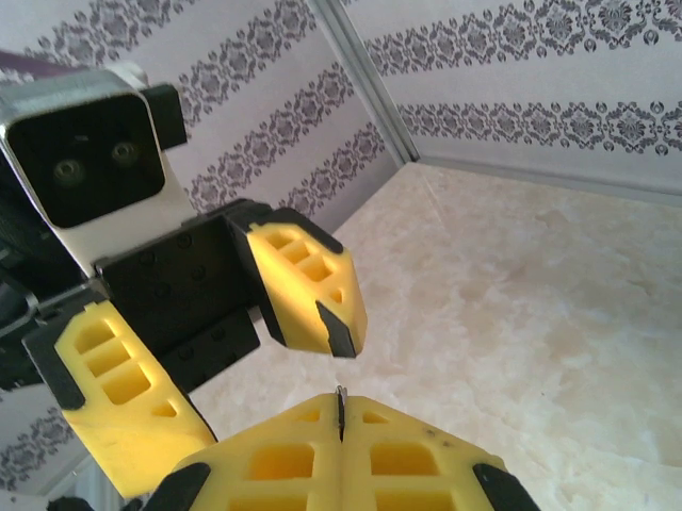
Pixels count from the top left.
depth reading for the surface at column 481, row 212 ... 63.1 centimeters.
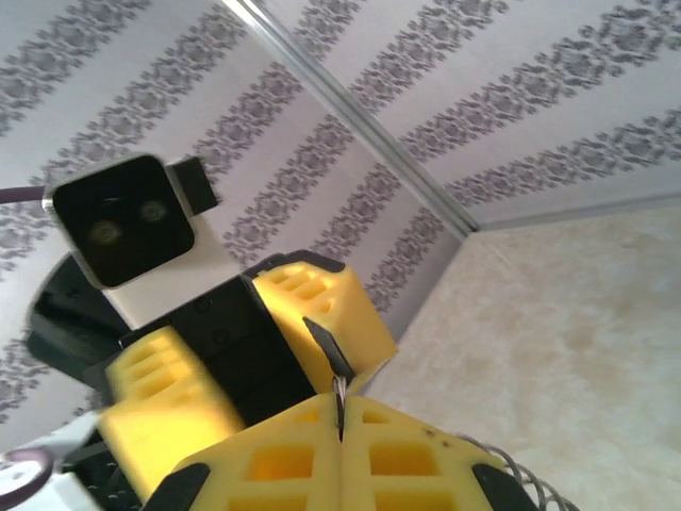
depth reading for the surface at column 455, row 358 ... 63.2 centimeters.
